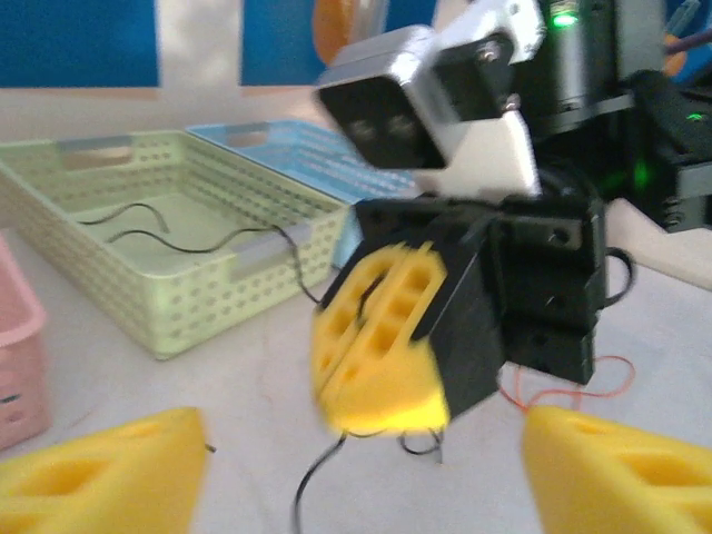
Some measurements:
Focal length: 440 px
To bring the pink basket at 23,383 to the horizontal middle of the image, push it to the right.
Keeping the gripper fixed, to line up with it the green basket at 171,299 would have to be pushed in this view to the right.
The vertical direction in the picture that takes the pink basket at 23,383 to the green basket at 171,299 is up.
